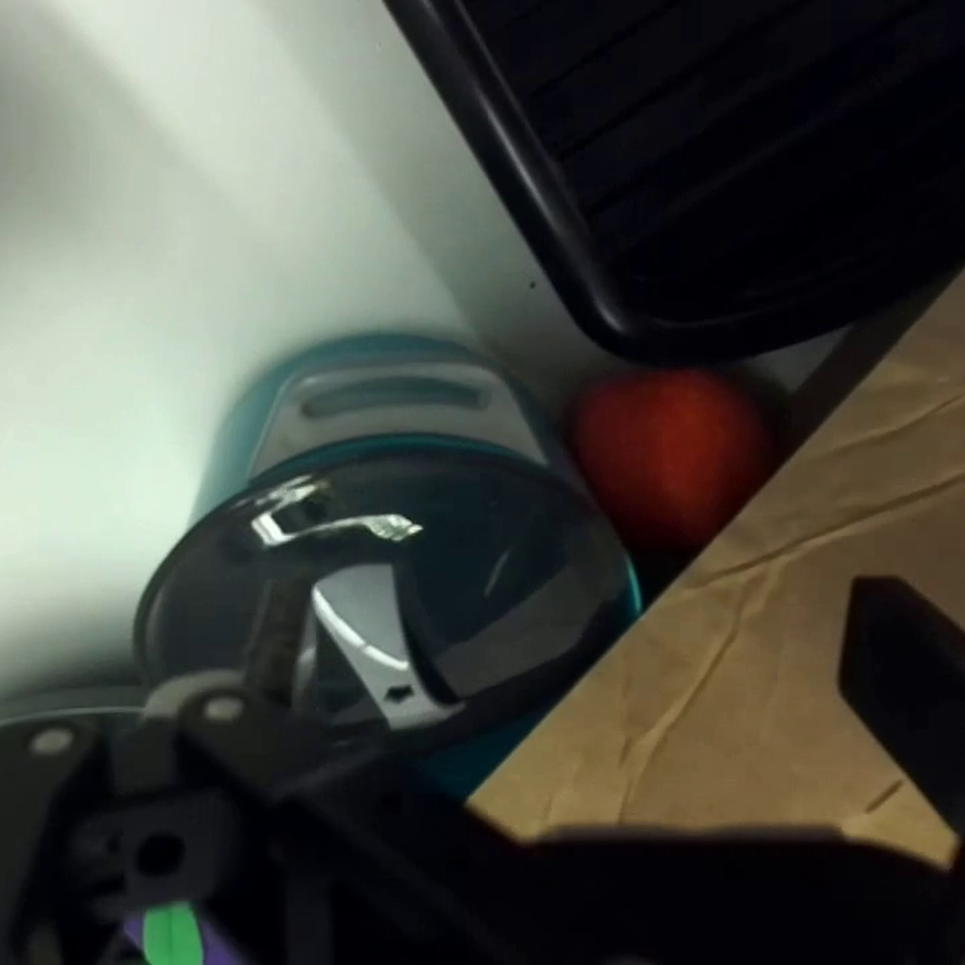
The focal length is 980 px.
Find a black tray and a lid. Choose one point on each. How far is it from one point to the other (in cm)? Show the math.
Black tray: at (759, 156), depth ~ 24.8 cm
Lid: at (455, 560), depth ~ 19.6 cm
Gap in the image plane ~ 12.7 cm
Depth gap = 24.8 - 19.6 = 5.2 cm
Total distance = sqrt(gap in the image plane**2 + depth gap**2) = sqrt(12.7**2 + 5.2**2) = 13.7 cm
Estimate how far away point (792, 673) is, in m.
0.204
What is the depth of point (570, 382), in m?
0.283
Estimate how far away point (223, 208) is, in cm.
25.5
